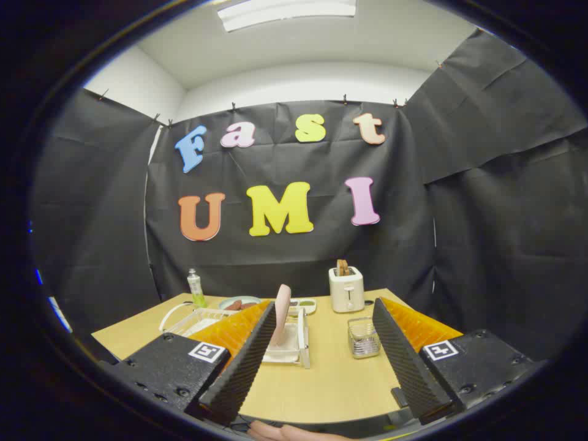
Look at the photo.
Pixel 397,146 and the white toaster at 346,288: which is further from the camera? Pixel 397,146
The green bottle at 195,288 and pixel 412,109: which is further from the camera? Pixel 412,109
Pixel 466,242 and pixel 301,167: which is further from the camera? Pixel 301,167
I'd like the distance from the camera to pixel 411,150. Roughly 101.5 cm
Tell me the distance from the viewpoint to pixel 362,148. Roughly 106.2 cm
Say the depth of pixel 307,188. Roughly 105.3 cm
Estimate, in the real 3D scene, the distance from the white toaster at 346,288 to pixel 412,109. Roughly 132.2 cm
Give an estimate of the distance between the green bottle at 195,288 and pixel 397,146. Roughly 141.5 cm
